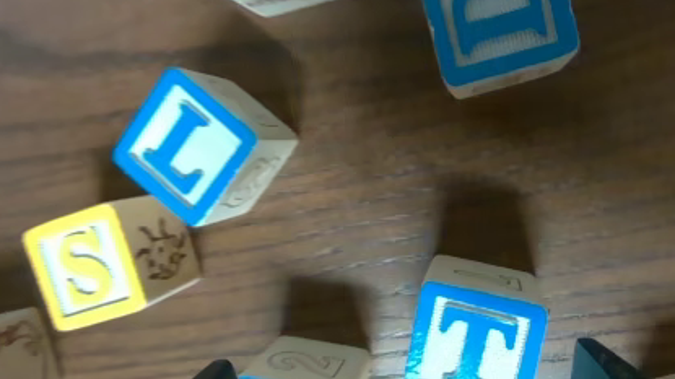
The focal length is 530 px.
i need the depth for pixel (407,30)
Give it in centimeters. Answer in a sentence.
Pixel (407,30) appears at a camera distance of 15.0 centimeters.
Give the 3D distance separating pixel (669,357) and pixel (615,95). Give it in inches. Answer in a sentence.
As the crow flies, pixel (669,357) to pixel (615,95) is 2.9 inches.
